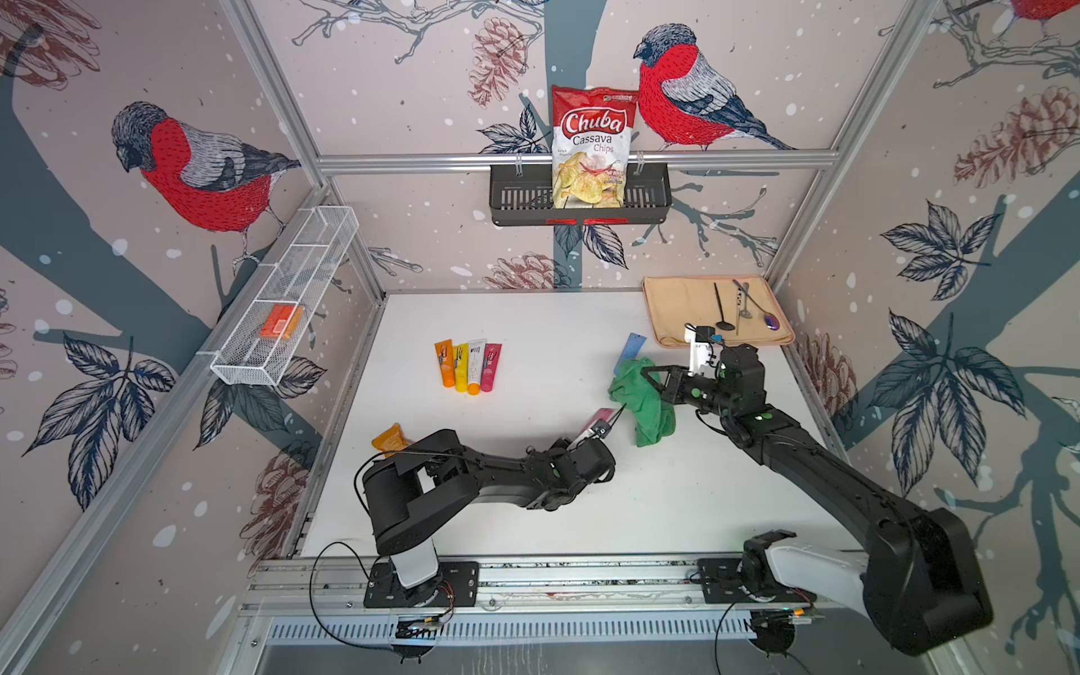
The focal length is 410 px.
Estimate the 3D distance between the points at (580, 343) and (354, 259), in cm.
68.0
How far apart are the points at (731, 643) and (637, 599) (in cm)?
16.2
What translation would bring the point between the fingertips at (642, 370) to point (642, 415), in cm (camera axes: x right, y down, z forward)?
0.1, 9.1, 0.0
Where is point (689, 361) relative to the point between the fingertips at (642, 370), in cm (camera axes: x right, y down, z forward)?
6.9, -2.4, -8.0
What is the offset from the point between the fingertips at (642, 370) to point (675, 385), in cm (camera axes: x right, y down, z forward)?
3.7, 1.5, -10.1
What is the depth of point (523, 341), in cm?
111.3
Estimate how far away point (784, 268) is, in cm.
118.5
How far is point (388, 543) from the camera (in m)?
0.443
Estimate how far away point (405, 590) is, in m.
0.619
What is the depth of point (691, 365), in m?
0.734
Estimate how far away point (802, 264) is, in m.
1.131
